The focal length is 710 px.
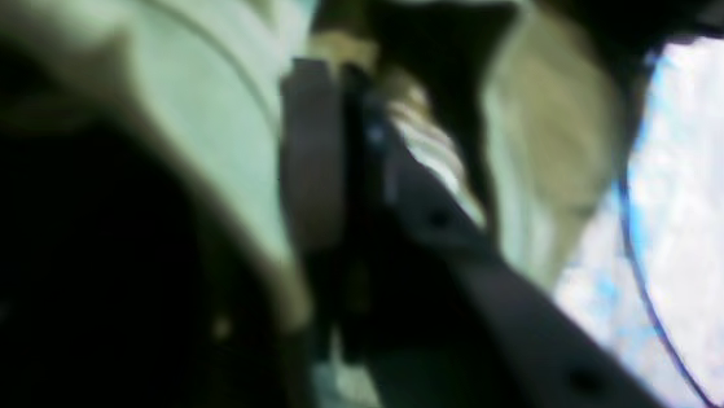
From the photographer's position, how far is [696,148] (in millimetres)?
429

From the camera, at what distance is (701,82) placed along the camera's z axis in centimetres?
42.9

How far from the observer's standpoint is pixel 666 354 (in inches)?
15.66

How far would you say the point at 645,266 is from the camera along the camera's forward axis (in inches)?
14.65

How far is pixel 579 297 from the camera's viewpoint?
312mm

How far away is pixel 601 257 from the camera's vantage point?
33.1cm

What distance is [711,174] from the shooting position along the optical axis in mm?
451
